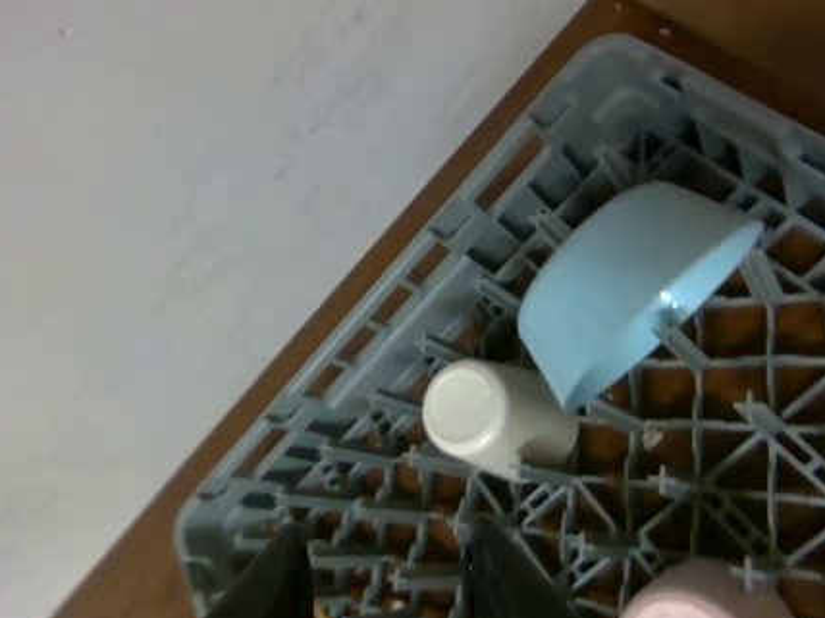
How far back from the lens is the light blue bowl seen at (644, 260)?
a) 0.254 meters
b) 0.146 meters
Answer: a
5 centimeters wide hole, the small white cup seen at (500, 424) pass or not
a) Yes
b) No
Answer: b
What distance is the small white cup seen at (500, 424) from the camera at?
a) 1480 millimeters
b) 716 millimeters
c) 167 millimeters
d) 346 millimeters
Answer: d
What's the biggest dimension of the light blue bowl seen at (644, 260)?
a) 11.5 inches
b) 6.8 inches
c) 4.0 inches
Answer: c
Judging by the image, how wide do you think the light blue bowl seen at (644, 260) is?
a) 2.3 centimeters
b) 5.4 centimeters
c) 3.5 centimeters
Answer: b
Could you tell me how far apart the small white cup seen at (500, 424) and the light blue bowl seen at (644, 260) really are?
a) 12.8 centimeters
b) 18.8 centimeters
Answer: a
